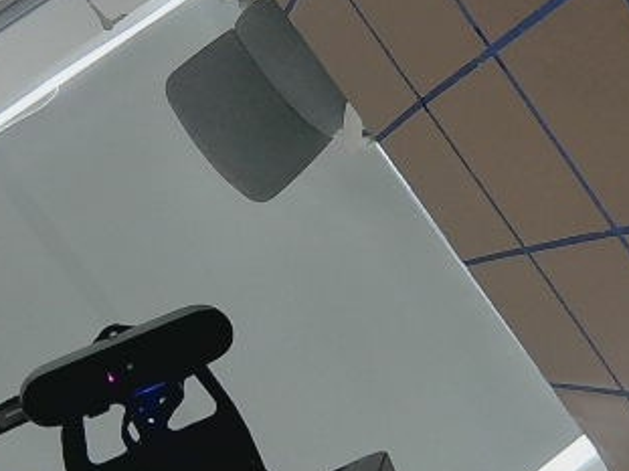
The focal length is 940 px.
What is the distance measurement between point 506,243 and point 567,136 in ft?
1.070

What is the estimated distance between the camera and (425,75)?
47.23 inches

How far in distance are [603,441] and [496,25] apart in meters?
0.771

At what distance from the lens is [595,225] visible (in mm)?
1074

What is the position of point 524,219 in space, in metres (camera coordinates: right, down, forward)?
(0.267, -0.020, 1.216)

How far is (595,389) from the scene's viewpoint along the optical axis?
136.5cm

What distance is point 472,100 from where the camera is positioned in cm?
114.0

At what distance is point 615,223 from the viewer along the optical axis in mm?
1032

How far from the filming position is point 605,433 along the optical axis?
4.728 feet

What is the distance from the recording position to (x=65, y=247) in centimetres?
257.1

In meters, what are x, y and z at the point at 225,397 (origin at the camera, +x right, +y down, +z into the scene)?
(-0.036, 0.065, 0.376)

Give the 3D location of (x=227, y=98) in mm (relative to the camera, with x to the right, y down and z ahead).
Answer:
(-225, -354, 2453)

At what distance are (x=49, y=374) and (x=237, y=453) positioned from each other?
0.078 metres

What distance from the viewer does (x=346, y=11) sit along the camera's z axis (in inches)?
50.37

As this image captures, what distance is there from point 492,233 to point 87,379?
3.388ft

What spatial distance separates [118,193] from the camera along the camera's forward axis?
8.551 feet
